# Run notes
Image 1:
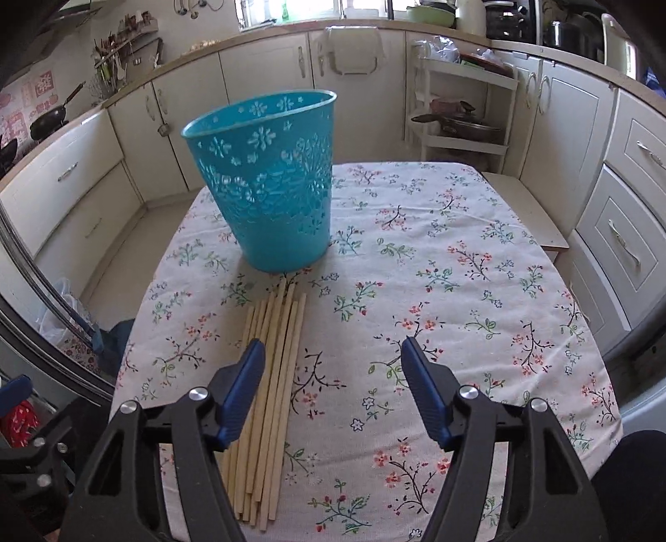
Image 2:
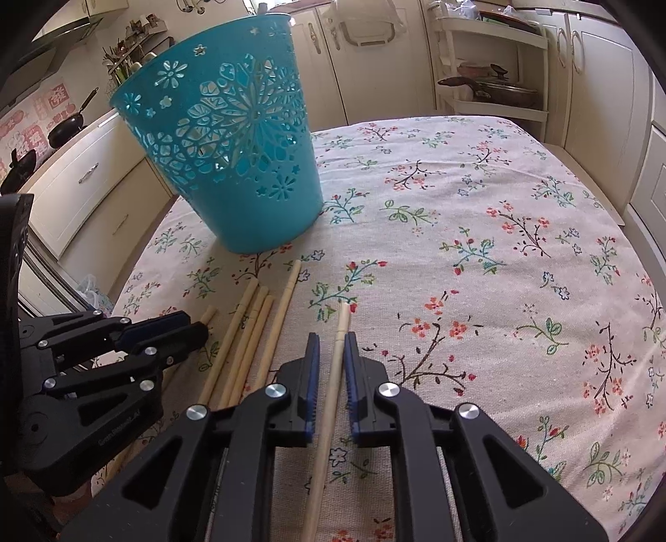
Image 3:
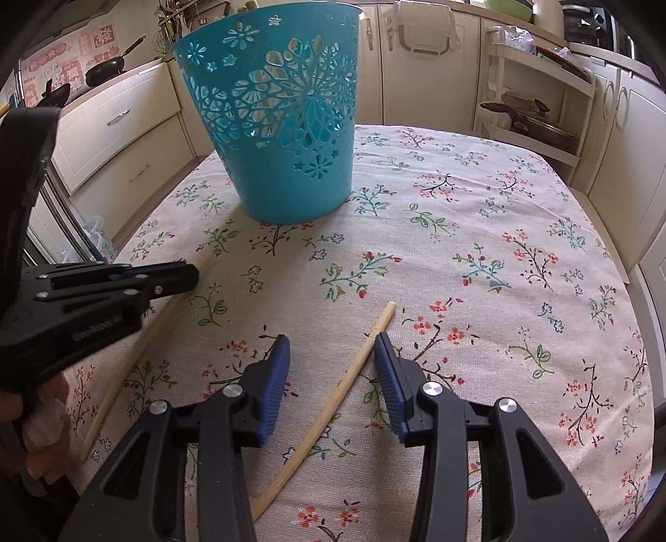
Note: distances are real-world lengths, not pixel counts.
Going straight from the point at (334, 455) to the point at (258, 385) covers 0.051 m.
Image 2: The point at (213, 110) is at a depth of 0.099 m.
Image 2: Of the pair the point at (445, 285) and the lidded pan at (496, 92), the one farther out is the lidded pan at (496, 92).
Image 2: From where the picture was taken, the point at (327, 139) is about 0.294 m away.
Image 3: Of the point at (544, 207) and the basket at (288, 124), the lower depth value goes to the basket at (288, 124).
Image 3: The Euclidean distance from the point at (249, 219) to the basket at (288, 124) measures 0.098 m.
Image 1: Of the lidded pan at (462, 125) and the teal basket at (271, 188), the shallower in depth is the teal basket.
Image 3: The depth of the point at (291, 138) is 0.138 m.
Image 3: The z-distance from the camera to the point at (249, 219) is 0.207 m.
